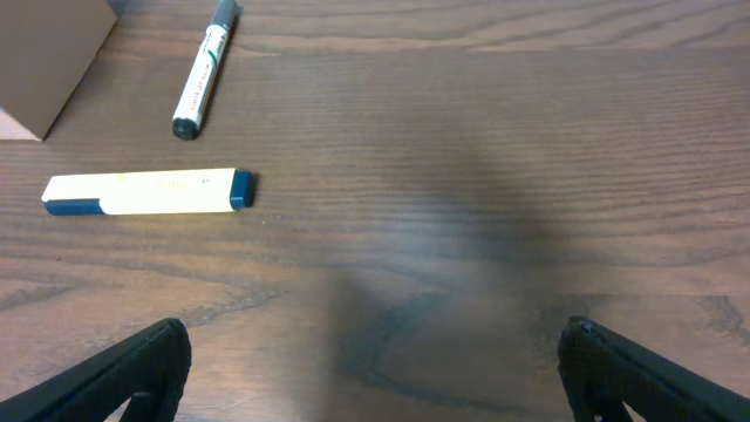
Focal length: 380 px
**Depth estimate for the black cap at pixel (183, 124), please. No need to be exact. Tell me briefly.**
Approximately 24 centimeters.

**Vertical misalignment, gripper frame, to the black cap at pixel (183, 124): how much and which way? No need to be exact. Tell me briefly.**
Estimate: 2 centimeters up.

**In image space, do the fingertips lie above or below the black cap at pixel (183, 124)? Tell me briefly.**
The fingertips appear below the black cap at pixel (183, 124) in the 2D image.

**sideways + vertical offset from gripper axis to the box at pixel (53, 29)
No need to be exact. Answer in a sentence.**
Aligning the claw with the box at pixel (53, 29) in the gripper frame takes 22 centimeters to the left and 8 centimeters up.

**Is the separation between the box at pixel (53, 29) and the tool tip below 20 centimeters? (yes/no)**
No.

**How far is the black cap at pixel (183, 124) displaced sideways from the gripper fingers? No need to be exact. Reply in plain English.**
12 centimeters to the left to line up with the black cap at pixel (183, 124).

